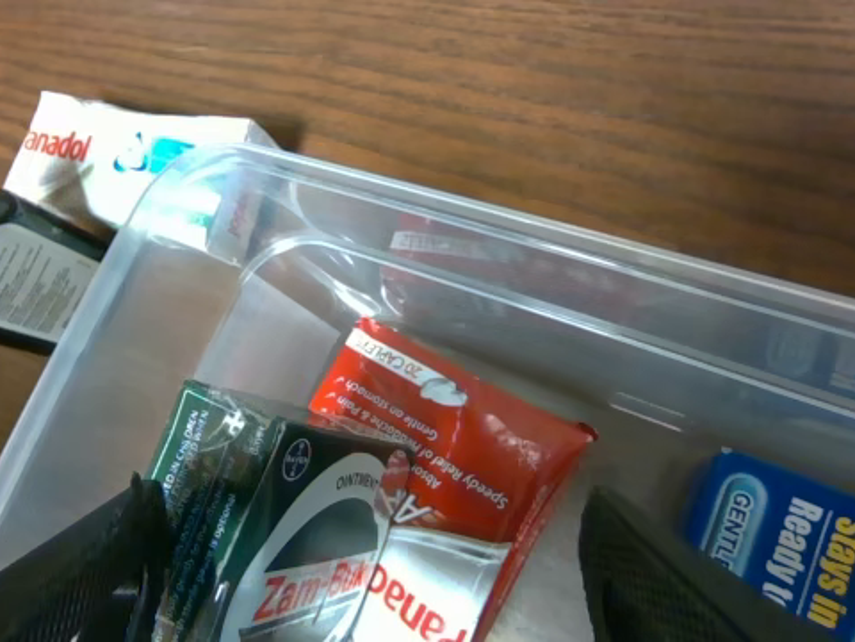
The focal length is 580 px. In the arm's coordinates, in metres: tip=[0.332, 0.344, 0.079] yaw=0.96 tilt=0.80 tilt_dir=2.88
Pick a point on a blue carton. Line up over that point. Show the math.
Blue carton: at (839, 560)
Going straight down, the gripper lands at: (443, 523)
Offset right in the picture: about 0.080 m
Offset up in the picture: about -0.006 m
Picture right, in the arm's axes = (cos(yaw), sin(yaw)) = (cos(0.96), sin(0.96)) = (0.574, 0.819)
Picture up, in the arm's axes = (-sin(yaw), cos(yaw)) = (-0.819, 0.574)
Move = offset right * picture right + offset up * picture up = 0.080 * (0.574, 0.819) + (-0.006) * (-0.819, 0.574) = (0.051, 0.062) m
Goal = tip + move = (0.332, 0.344) + (0.051, 0.062) = (0.383, 0.406) m
Length of the move = sqrt(0.051^2 + 0.062^2) = 0.080 m
Lined up to begin with (within 0.02 m)? 0.080 >= 0.02, so no
